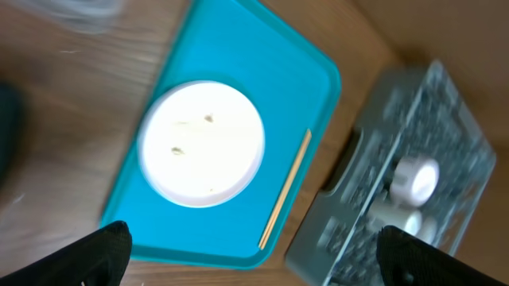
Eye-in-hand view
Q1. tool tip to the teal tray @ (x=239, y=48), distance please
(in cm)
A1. 35.0 cm

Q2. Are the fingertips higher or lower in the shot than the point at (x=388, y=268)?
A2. higher

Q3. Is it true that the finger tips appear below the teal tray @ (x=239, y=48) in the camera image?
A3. yes

